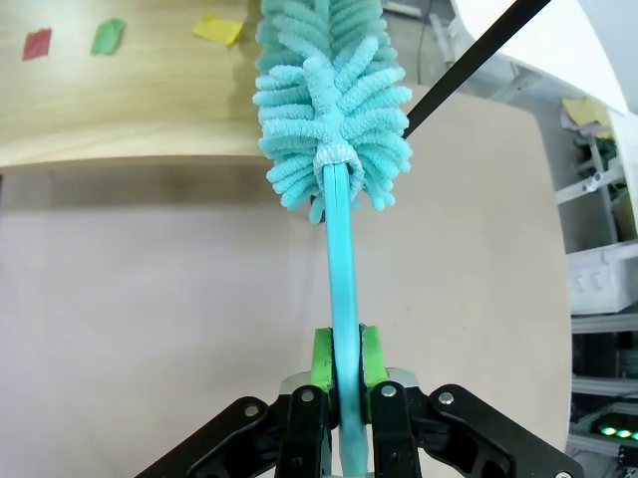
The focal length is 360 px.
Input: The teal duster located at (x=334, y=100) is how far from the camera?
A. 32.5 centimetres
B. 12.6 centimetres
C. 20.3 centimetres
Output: B. 12.6 centimetres
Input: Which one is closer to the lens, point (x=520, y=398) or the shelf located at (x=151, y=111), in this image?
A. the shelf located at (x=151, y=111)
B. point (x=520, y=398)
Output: A. the shelf located at (x=151, y=111)
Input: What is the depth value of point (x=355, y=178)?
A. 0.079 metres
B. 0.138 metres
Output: B. 0.138 metres
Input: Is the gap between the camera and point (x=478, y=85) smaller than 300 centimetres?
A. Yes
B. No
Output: A. Yes
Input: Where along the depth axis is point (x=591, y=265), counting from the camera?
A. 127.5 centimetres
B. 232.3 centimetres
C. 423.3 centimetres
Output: A. 127.5 centimetres
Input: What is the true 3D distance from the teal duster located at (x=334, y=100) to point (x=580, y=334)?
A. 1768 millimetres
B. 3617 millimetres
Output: A. 1768 millimetres
